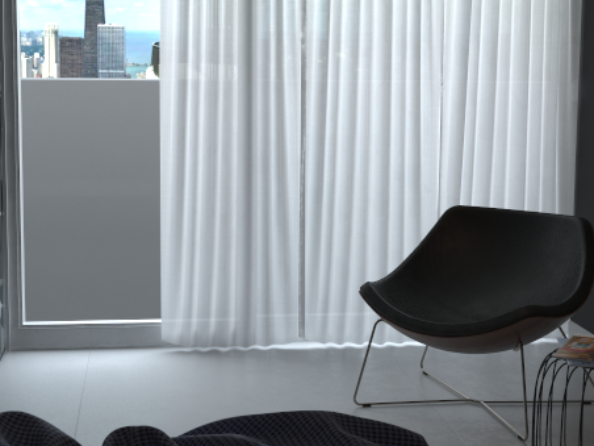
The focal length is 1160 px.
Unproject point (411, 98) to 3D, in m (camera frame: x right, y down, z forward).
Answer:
(0.50, -0.55, 5.05)

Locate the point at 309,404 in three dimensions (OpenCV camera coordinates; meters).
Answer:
(0.05, 0.67, 4.31)

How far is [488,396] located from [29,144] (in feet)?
7.20

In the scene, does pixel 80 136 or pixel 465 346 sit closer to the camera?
pixel 465 346

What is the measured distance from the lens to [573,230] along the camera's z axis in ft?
14.3

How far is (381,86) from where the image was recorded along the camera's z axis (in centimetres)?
501

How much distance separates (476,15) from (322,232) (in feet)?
3.80

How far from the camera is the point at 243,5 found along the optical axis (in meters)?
4.88

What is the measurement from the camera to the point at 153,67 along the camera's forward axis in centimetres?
500

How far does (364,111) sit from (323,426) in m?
3.09

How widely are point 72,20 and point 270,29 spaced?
84cm

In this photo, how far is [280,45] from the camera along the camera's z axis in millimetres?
4883

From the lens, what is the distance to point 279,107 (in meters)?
4.93

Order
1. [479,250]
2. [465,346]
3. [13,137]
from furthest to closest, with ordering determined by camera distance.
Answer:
[13,137] > [479,250] > [465,346]

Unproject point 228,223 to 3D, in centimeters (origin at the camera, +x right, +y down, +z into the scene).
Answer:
(-30, 0, 500)

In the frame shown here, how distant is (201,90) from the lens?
4955mm

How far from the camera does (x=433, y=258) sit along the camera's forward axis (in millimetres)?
4588

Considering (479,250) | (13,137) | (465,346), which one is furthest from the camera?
(13,137)

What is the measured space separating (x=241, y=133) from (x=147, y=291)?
819 mm

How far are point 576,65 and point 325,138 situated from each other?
1.16m

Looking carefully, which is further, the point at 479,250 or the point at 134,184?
the point at 134,184

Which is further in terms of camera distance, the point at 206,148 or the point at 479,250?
the point at 206,148

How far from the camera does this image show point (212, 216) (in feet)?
16.3
